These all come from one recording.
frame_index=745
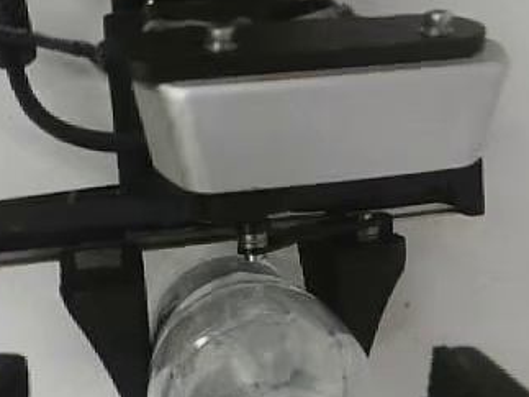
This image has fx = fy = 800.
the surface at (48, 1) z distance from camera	11.5in
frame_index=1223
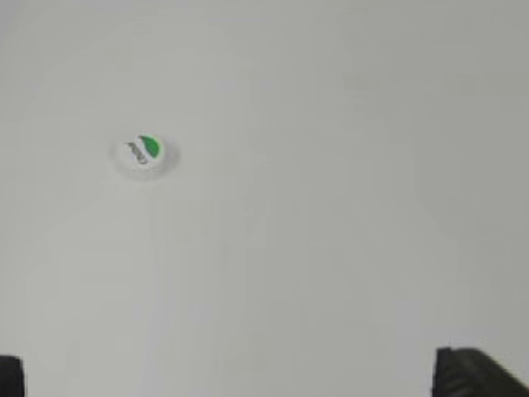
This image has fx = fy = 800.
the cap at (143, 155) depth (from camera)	19.6in
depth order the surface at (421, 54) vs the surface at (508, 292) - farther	the surface at (421, 54)
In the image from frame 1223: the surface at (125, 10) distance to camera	23.3in
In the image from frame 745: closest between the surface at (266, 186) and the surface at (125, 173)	the surface at (266, 186)
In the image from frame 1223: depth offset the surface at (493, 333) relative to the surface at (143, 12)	-5.8in
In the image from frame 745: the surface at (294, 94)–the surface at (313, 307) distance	2.8in
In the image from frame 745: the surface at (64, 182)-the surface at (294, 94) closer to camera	the surface at (294, 94)
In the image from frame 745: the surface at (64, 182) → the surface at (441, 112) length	6.8in
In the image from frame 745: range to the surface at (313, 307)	8.0in
